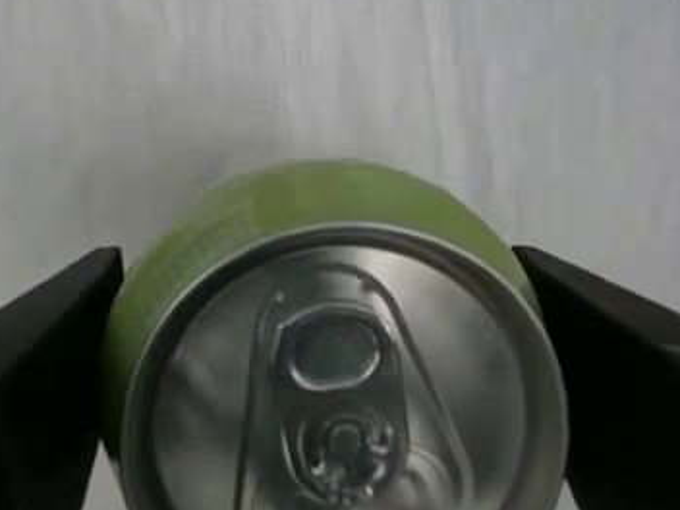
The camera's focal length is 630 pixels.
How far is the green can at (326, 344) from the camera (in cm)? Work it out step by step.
Physical size ≈ 5.8 cm
Edges: (107, 344), (549, 344)
Size in the image = 549 - 107 = 442 px
Distance from the camera = focal length × physical size / size in the image = 630 × 5.8 / 442 = 8.3 cm
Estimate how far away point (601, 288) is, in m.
0.09
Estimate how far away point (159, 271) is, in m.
0.09
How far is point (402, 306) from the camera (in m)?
0.08
